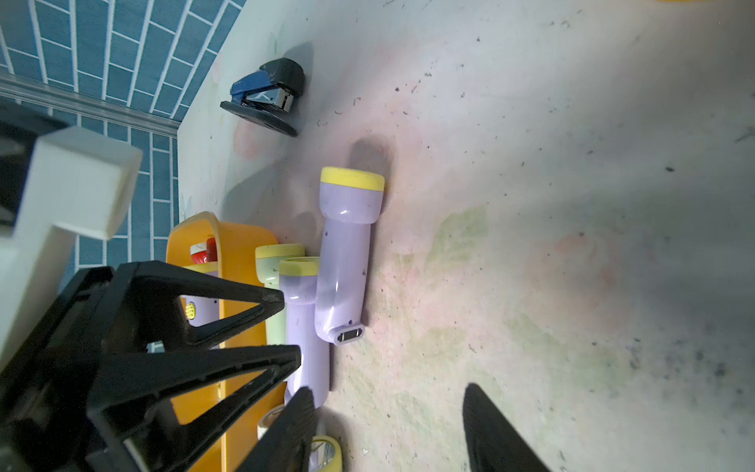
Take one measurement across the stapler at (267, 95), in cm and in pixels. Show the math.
Actual size ≈ 6.6 cm
Edge pixels: (257, 123), (281, 58)
Size in pixels = √((281 - 257)² + (123 - 58)²) = 69 px
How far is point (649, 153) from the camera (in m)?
0.11
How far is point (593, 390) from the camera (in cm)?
12.1
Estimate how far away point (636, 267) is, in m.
0.11
